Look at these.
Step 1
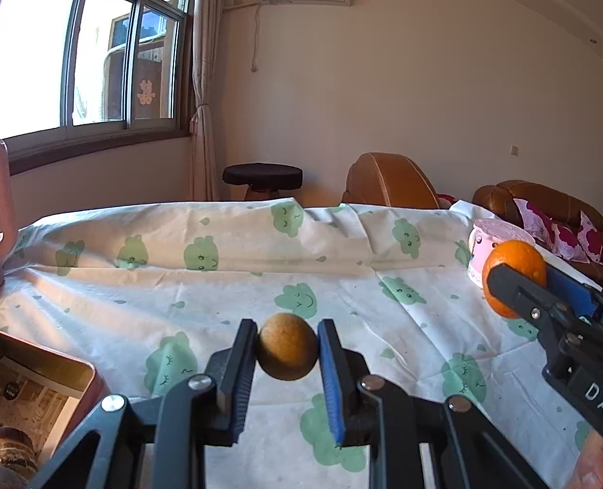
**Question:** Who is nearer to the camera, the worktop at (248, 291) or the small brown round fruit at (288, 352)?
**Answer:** the small brown round fruit

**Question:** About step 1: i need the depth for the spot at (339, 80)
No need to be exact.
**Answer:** approx. 2139 millimetres

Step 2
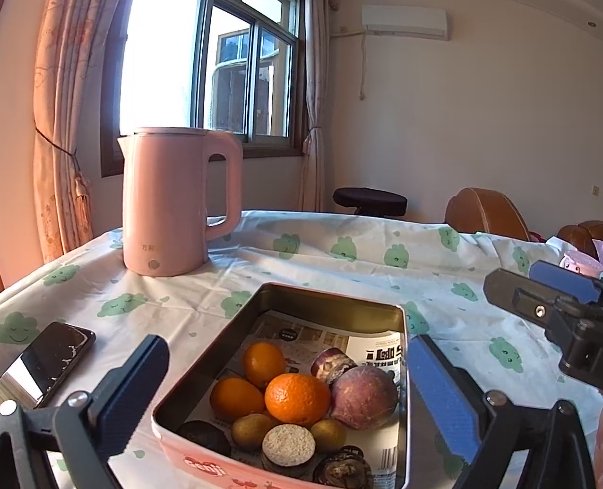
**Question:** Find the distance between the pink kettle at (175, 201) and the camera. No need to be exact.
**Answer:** approx. 372 millimetres

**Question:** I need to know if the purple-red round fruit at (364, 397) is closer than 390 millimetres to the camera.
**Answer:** yes

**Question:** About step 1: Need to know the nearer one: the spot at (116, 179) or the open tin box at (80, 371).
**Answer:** the open tin box at (80, 371)

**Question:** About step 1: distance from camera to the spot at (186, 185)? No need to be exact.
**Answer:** approx. 2179 millimetres

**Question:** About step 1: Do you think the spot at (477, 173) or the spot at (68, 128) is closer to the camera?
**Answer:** the spot at (68, 128)

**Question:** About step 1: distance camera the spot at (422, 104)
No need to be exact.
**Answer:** approx. 2123 millimetres

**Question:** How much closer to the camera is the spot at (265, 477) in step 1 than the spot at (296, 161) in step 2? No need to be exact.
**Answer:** 2247 millimetres

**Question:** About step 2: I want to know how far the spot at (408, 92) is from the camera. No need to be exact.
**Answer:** approx. 2219 millimetres

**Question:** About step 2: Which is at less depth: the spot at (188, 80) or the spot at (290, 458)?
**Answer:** the spot at (290, 458)

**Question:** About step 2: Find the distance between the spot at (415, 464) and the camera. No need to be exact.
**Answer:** approx. 147 millimetres

